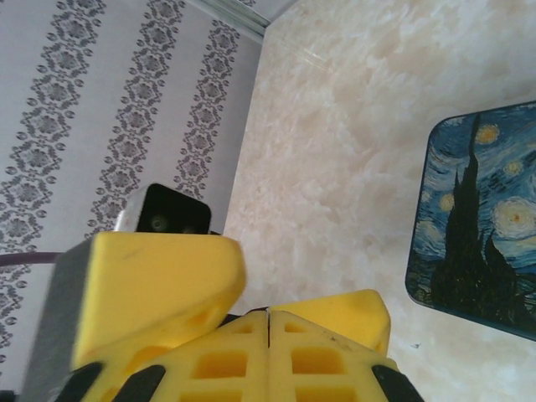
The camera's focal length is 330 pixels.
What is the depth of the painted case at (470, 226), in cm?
20.6
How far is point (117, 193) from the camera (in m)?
0.617
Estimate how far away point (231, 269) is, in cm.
7.8
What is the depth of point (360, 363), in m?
0.064
